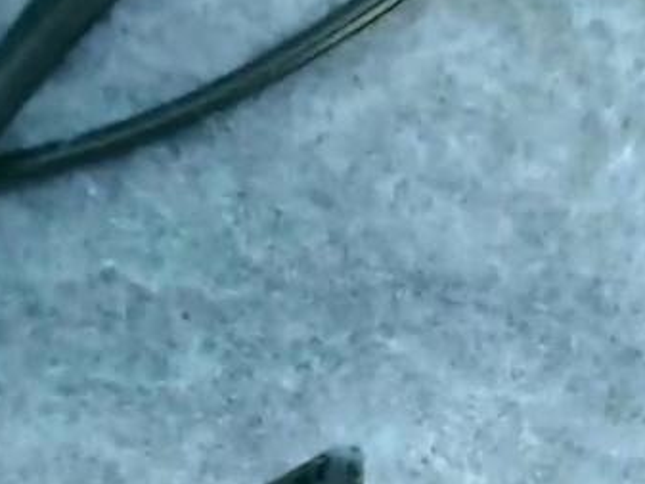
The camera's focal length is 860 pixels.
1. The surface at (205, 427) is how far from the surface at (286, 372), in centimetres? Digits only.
1.5
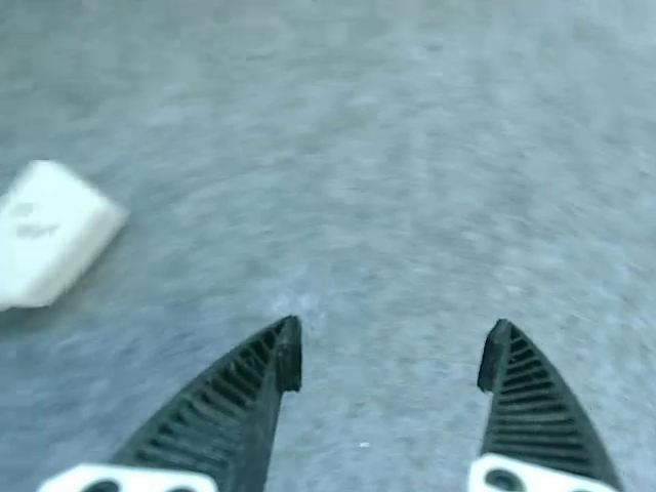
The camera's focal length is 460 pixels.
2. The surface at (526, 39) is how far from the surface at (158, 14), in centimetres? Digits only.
17.0
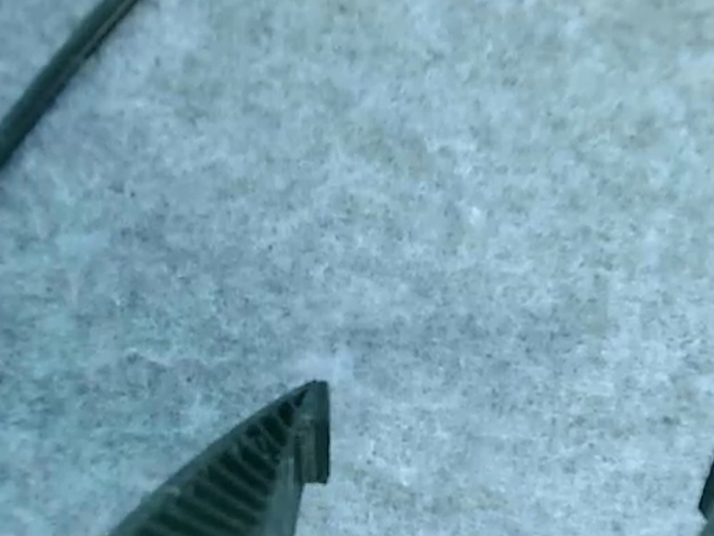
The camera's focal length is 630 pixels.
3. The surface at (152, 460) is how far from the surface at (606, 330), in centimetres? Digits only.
10.4
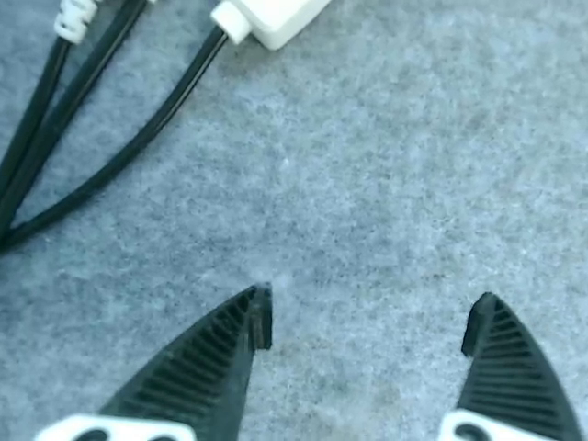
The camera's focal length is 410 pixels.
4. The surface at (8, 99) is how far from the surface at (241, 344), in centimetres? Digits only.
10.7
